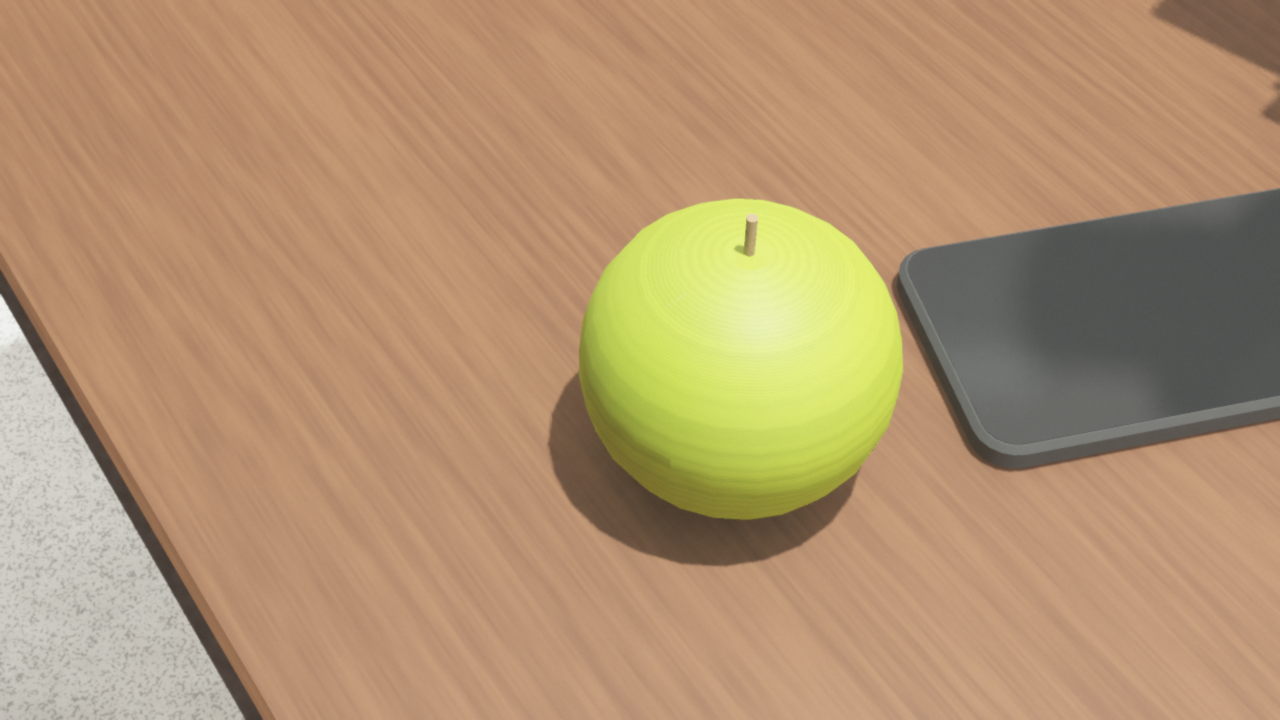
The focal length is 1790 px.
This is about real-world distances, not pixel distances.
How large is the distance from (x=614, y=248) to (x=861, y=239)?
0.066m

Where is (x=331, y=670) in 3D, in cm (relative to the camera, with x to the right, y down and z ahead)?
(-6.7, 6.7, 38.7)

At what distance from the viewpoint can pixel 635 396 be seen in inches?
14.88

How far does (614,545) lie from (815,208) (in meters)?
0.125

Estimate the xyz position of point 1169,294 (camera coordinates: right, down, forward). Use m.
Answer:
(0.135, -0.017, 0.455)

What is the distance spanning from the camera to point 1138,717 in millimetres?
383

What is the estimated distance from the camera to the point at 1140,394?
1.420 ft

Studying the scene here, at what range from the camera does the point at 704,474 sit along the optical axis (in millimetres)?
379

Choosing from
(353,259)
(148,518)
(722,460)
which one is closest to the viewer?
(722,460)

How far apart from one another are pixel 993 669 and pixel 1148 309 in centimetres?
11.4

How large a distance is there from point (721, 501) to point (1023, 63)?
0.209 m

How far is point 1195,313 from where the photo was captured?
17.76 inches

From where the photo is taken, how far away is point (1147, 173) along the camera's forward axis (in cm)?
49.8

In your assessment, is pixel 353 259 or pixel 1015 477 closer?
pixel 1015 477

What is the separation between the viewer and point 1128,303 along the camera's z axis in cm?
45.3

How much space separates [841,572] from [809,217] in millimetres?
81

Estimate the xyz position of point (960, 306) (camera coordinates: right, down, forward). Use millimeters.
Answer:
(81, -13, 451)

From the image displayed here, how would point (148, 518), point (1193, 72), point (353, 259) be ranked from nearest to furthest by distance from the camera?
point (148, 518)
point (353, 259)
point (1193, 72)

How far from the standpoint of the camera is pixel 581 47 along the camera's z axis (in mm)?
531

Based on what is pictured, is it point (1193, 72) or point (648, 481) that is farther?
point (1193, 72)

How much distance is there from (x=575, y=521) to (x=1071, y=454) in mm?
119

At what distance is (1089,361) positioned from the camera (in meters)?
0.440

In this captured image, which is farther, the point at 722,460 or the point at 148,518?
the point at 148,518
